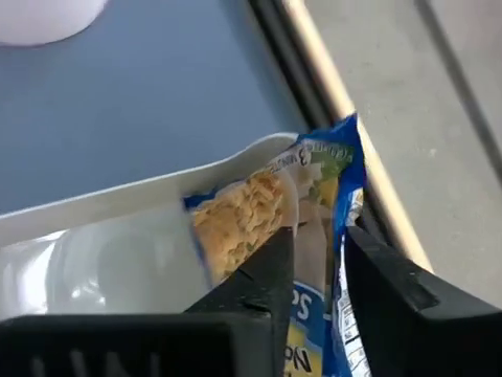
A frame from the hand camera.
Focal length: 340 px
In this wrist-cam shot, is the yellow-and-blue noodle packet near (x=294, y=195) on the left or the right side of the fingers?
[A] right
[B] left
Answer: B
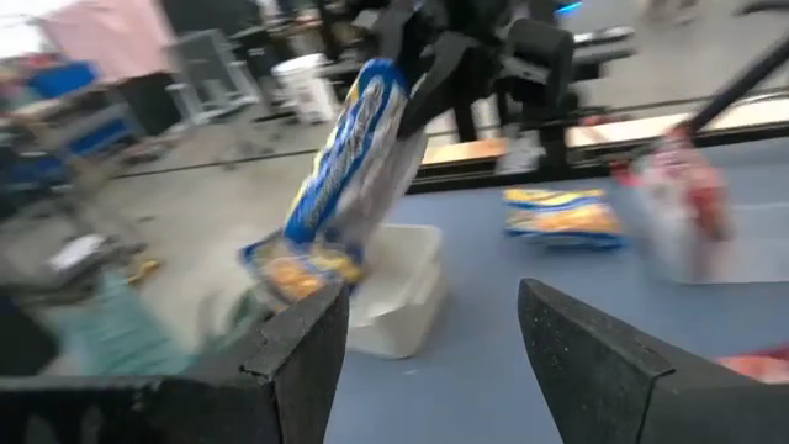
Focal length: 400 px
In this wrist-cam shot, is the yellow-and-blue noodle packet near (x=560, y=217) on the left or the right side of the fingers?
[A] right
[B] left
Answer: A
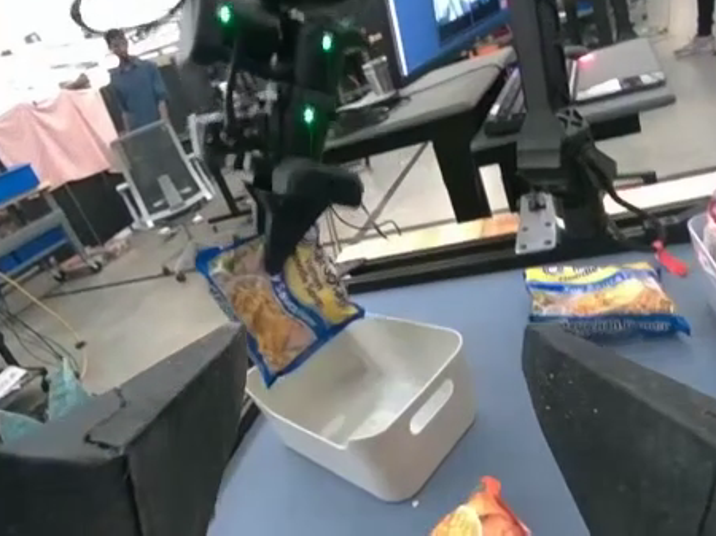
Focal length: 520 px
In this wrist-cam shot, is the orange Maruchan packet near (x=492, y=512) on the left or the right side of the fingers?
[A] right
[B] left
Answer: A
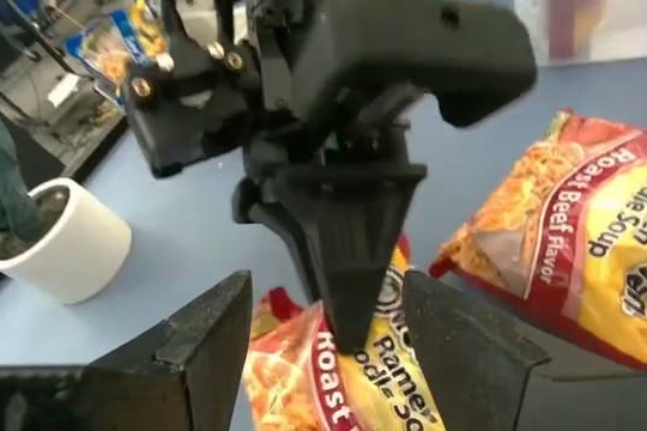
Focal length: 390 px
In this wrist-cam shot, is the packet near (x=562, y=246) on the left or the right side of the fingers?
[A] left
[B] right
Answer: B
